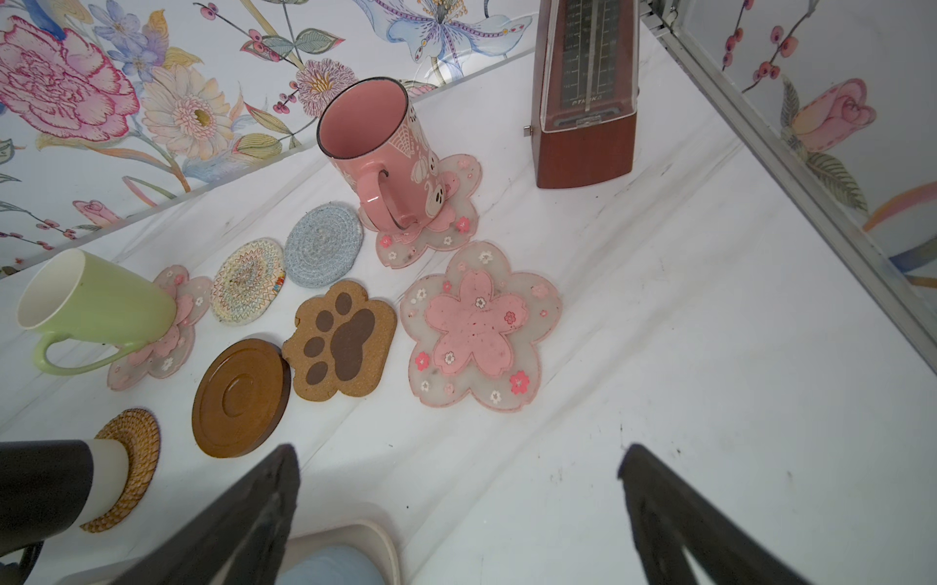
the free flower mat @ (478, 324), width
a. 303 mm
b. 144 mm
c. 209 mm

b

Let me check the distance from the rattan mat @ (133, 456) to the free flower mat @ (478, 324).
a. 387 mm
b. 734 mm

a

